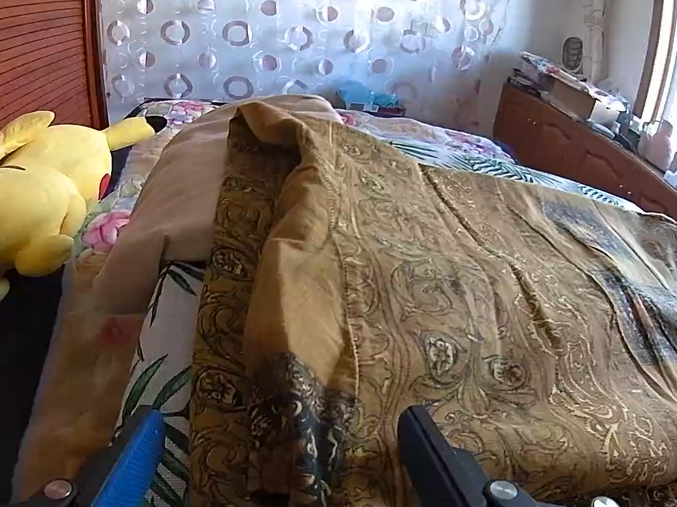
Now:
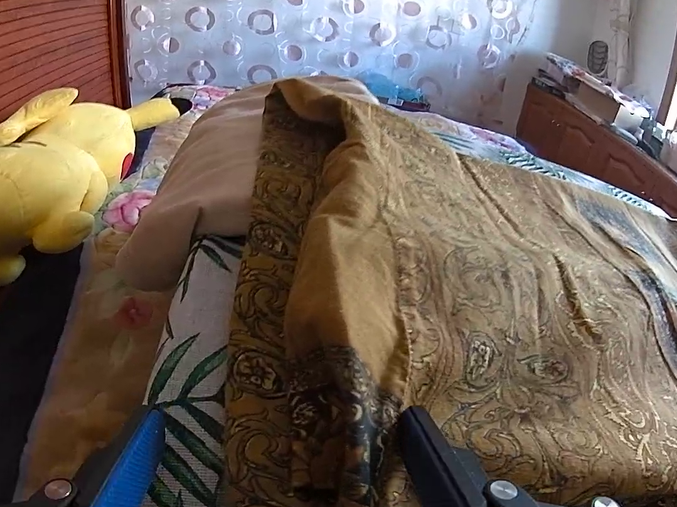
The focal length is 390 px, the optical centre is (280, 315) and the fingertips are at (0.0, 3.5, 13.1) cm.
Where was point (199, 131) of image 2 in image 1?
[168, 157]
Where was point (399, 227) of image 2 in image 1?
[348, 246]
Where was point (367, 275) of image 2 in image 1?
[312, 293]
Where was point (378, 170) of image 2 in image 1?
[330, 192]
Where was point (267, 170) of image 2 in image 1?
[228, 196]
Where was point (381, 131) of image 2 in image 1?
[339, 151]
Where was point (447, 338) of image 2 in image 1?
[398, 338]
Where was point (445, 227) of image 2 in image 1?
[396, 242]
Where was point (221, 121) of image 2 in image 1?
[189, 147]
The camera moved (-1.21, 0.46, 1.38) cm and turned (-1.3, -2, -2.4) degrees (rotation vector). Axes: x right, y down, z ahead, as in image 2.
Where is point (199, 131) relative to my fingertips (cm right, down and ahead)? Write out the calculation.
Same point in image 1: (168, 157)
Lens distortion: too large to triangulate
Depth by eye ≈ 26.1 cm
Right of the camera ≈ -6.0 cm
Down from the camera ≈ -13.6 cm
From the fingertips = (right, down, depth) - fingertips = (-6.0, -13.6, 26.1) - (0.0, 3.5, 13.1) = (-6.0, -17.1, 13.0) cm
Between the fingers? no
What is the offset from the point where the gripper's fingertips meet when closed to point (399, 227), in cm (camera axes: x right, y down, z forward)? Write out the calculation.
Same point in image 1: (348, 246)
Lens distortion: too large to triangulate
Depth by eye ≈ 16.1 cm
Right of the camera ≈ 5.2 cm
Down from the camera ≈ -3.9 cm
From the fingertips = (right, down, depth) - fingertips = (5.2, -3.9, 16.1) - (0.0, 3.5, 13.1) = (5.2, -7.4, 3.0) cm
Between the fingers? no
